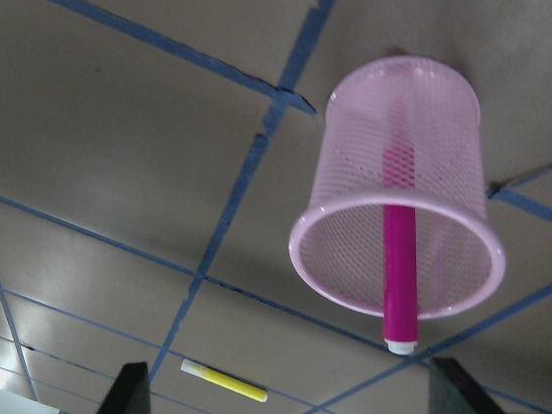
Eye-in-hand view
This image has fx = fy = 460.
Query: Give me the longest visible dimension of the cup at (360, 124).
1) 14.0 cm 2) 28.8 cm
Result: 1)
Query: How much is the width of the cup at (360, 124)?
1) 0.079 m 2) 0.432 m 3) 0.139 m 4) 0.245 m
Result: 1)
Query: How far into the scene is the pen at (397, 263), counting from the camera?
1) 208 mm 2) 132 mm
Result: 1)
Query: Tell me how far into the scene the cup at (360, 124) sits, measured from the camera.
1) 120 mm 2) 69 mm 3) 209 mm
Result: 3)
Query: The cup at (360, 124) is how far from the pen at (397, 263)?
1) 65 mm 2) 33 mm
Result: 1)
